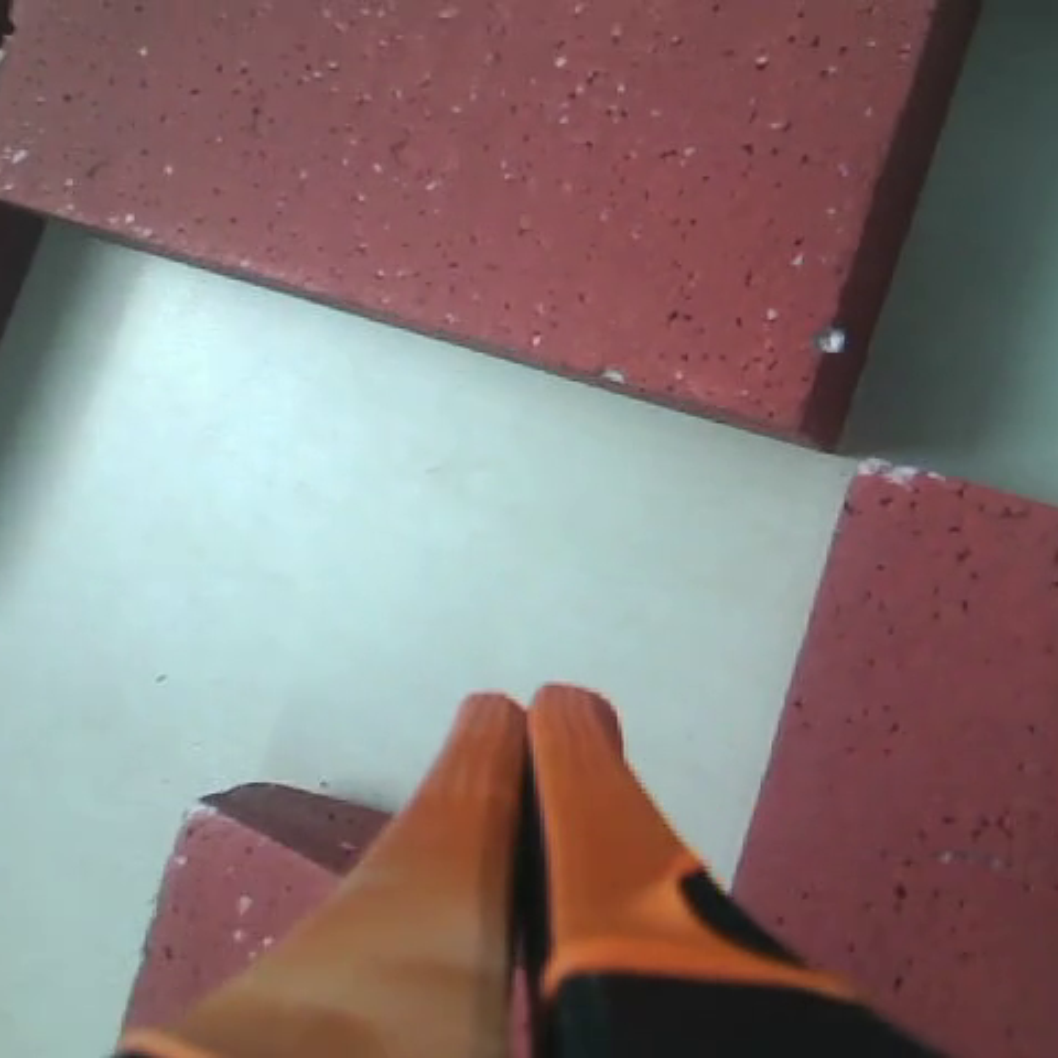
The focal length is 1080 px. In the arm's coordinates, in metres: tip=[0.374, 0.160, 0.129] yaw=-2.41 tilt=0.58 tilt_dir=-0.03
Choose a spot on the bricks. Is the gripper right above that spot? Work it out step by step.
Bricks: at (474, 166)
Where the gripper would land: (791, 647)
Error right in the picture ≈ -0.062 m
Error up in the picture ≈ 0.106 m
Picture right, in the arm's axes = (cos(yaw), sin(yaw)) = (cos(-2.41), sin(-2.41)) = (-0.744, -0.668)
Picture up, in the arm's axes = (-sin(yaw), cos(yaw)) = (0.668, -0.744)
Move = error right × picture right + error up × picture up = -0.062 × (-0.744, -0.668) + 0.106 × (0.668, -0.744) = (0.117, -0.037) m
New position = tip + move = (0.374, 0.160) + (0.117, -0.037) = (0.491, 0.123) m
Distance to move = √(0.117² + (-0.037)²) = 0.123 m
Lined up (within 0.02 m)? 0.123 ≥ 0.02, so no
